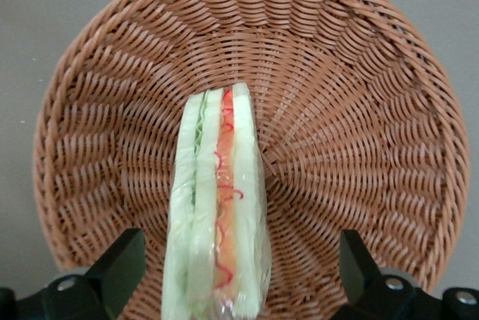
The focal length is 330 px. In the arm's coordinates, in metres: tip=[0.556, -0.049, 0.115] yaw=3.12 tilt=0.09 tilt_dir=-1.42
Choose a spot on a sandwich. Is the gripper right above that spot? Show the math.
Sandwich: at (217, 191)
Going straight down, the gripper lands at: (246, 224)
Offset right in the picture ~ -0.016 m
Offset up in the picture ~ 0.016 m
Picture right, in the arm's axes = (cos(yaw), sin(yaw)) = (cos(3.12), sin(3.12)) = (-1.000, 0.022)
Picture up, in the arm's axes = (-sin(yaw), cos(yaw)) = (-0.022, -1.000)
Move = offset right * picture right + offset up * picture up = -0.016 * (-1.000, 0.022) + 0.016 * (-0.022, -1.000) = (0.016, -0.016) m
Goal = tip + move = (0.556, -0.049) + (0.016, -0.016) = (0.572, -0.065) m
Length of the move = sqrt(0.016**2 + (-0.016)**2) = 0.023 m
Lined up (within 0.02 m)? 0.023 >= 0.02, so no
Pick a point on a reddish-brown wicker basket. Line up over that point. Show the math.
Reddish-brown wicker basket: at (353, 89)
Going straight down, the gripper lands at: (246, 224)
Offset right in the picture ~ 0.076 m
Offset up in the picture ~ 0.074 m
Picture right, in the arm's axes = (cos(yaw), sin(yaw)) = (cos(3.12), sin(3.12)) = (-1.000, 0.022)
Picture up, in the arm's axes = (-sin(yaw), cos(yaw)) = (-0.022, -1.000)
Move = offset right * picture right + offset up * picture up = 0.076 * (-1.000, 0.022) + 0.074 * (-0.022, -1.000) = (-0.078, -0.072) m
Goal = tip + move = (0.556, -0.049) + (-0.078, -0.072) = (0.478, -0.121) m
Length of the move = sqrt((-0.078)**2 + (-0.072)**2) = 0.106 m
Lined up already (within 0.02 m)? 0.106 >= 0.02, so no
